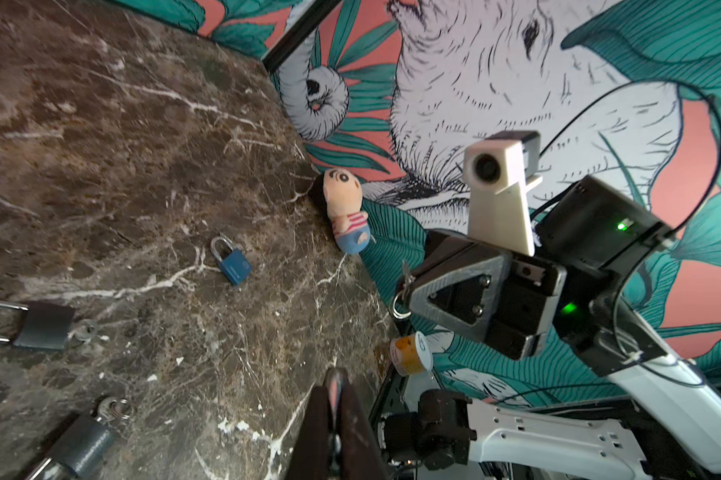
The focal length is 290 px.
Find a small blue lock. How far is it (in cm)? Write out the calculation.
Position in the image: (235, 266)
Opposite edges: (214, 237), (244, 279)
Span in the image = √((244 − 214)² + (279 − 237)²) = 52 px
Real span ≈ 6.7 cm
Depth = focal length × real span / span in the image = 290 × 6.7 / 52 = 37.4 cm
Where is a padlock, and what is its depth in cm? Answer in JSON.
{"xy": [47, 331], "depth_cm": 22.4}
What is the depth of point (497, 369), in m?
0.702
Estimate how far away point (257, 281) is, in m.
0.423
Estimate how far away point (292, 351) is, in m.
0.422
